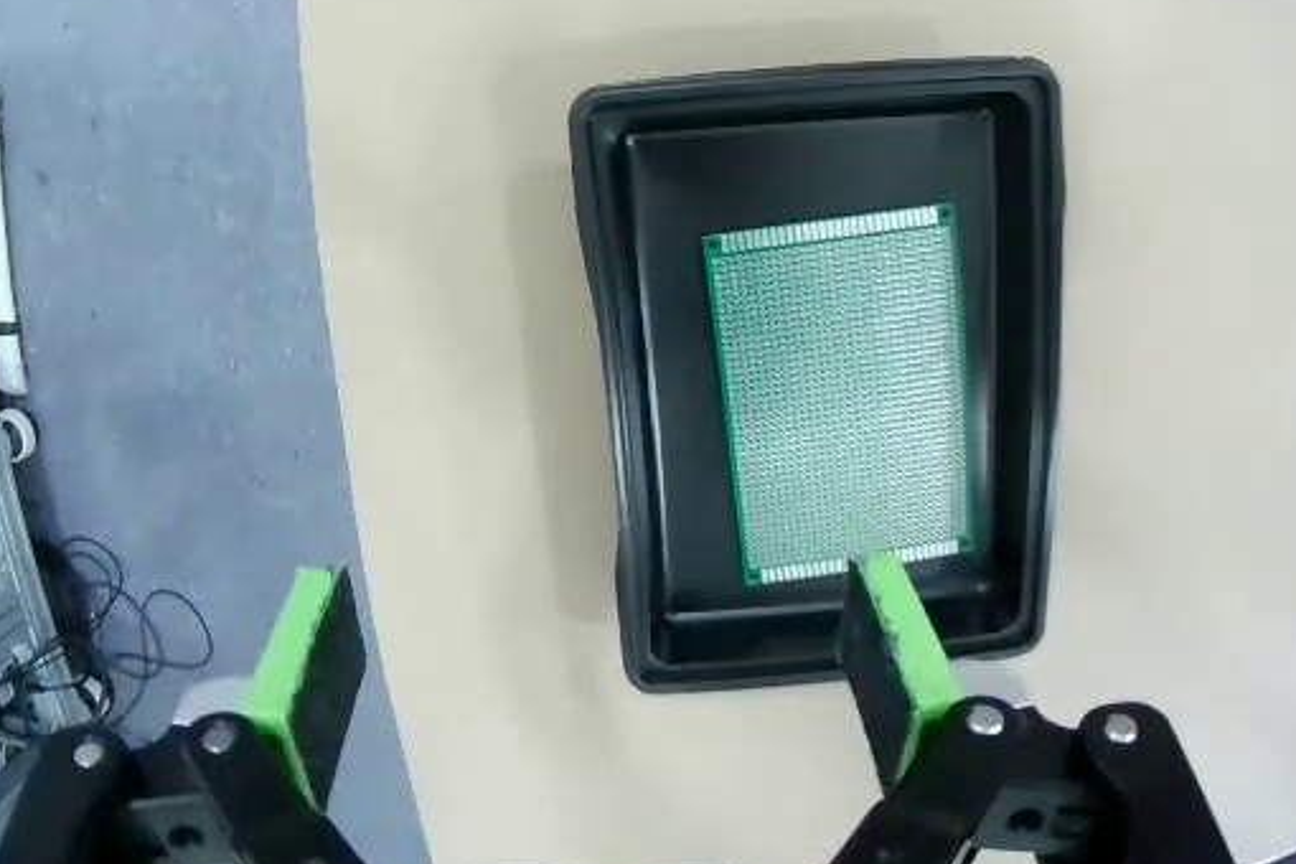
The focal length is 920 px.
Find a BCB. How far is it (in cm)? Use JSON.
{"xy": [842, 392], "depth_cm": 28.4}
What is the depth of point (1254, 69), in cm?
25.4
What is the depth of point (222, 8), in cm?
112.3
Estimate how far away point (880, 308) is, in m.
0.278
